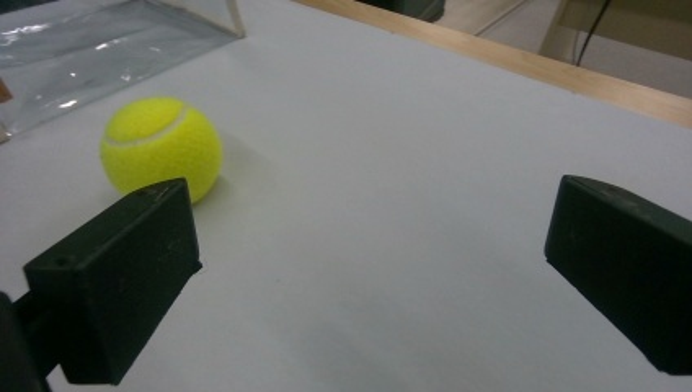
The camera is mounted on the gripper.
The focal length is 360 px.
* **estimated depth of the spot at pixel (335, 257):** 0.206 m
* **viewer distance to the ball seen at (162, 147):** 0.188 m
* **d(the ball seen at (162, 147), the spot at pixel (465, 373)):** 0.188 m
